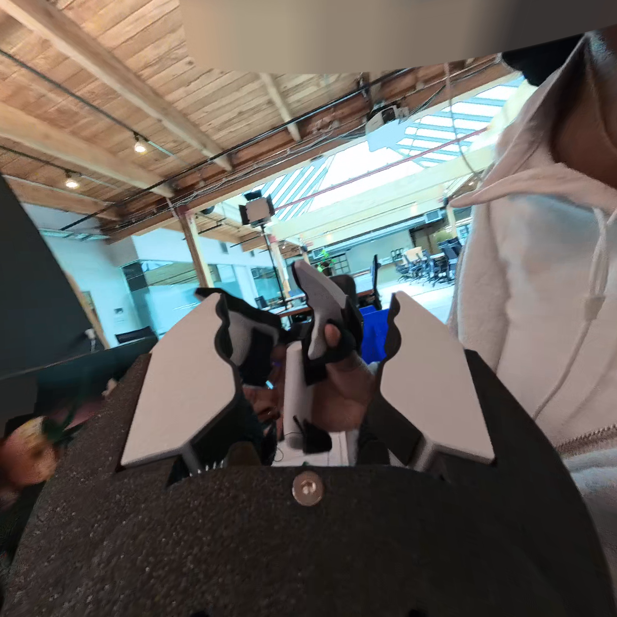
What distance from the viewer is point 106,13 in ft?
6.80

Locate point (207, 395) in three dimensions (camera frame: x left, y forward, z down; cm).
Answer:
(2.8, 7.3, 2.5)

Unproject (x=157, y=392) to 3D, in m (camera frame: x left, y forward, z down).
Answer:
(0.043, 0.074, 0.024)

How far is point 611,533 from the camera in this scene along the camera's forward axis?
0.11 meters

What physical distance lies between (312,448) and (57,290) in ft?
1.71

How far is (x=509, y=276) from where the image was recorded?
0.21 metres

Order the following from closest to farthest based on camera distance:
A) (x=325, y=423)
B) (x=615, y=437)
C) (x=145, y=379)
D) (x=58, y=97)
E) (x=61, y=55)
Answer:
(x=145, y=379) < (x=615, y=437) < (x=325, y=423) < (x=61, y=55) < (x=58, y=97)

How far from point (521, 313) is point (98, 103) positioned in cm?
422.8

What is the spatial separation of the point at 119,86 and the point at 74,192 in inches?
111.07

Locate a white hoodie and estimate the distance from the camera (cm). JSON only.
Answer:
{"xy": [534, 300], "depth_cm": 19.0}

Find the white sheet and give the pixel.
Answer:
[337, 449]

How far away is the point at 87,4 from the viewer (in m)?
1.99

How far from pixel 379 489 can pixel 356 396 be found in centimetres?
19.0

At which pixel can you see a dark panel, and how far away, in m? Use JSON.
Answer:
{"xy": [30, 283], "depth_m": 0.417}

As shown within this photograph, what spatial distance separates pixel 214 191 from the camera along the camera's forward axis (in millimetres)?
4659

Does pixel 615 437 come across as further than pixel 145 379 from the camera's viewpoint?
Yes

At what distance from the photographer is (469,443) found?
0.198 feet

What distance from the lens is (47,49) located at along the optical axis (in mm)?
2201

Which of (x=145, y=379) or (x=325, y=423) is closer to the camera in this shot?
(x=145, y=379)

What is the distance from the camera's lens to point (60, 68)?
7.789 feet
